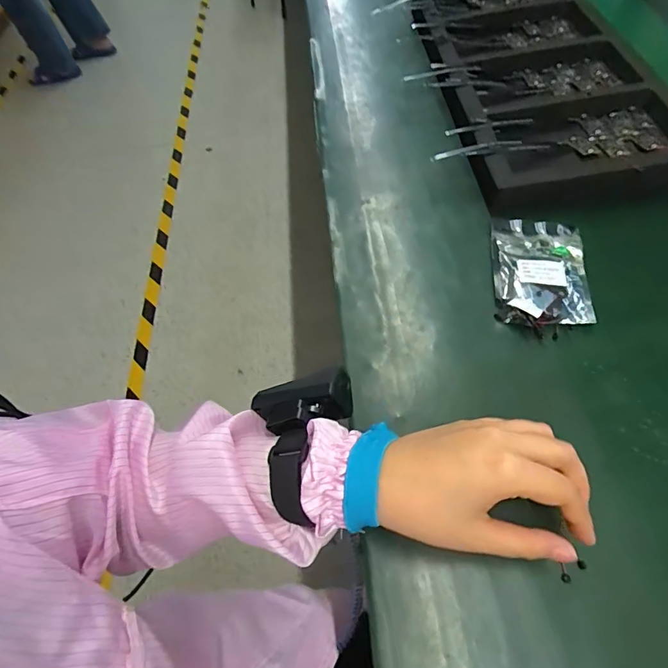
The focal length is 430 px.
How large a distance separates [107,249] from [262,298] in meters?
0.645

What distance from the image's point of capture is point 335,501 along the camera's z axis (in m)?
0.248

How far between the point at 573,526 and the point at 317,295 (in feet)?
3.824

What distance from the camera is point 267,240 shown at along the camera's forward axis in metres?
1.520

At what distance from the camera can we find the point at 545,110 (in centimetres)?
49.9

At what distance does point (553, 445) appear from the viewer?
253mm

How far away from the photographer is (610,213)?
427 mm

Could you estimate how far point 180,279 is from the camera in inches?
55.22

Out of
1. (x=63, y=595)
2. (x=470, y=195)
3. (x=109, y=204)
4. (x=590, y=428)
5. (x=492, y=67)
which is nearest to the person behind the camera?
(x=63, y=595)

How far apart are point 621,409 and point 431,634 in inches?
8.45

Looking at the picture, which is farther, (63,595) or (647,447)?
(647,447)

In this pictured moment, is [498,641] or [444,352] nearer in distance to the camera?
[498,641]

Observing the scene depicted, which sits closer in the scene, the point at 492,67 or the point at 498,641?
the point at 498,641

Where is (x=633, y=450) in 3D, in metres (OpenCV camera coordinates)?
(0.218, 0.085, 0.313)

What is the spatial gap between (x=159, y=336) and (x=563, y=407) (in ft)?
3.825

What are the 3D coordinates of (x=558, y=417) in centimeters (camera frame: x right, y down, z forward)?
(17.3, 6.4, 33.1)

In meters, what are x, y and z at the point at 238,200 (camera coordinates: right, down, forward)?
(-0.361, -0.505, 1.633)

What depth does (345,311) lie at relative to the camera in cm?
39.7

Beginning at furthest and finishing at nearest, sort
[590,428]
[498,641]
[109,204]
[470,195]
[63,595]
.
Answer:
[109,204], [470,195], [590,428], [498,641], [63,595]

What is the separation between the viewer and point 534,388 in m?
0.343

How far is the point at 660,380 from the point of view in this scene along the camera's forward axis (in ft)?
1.103

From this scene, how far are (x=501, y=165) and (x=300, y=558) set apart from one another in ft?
1.335

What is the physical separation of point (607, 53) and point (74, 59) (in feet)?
6.900
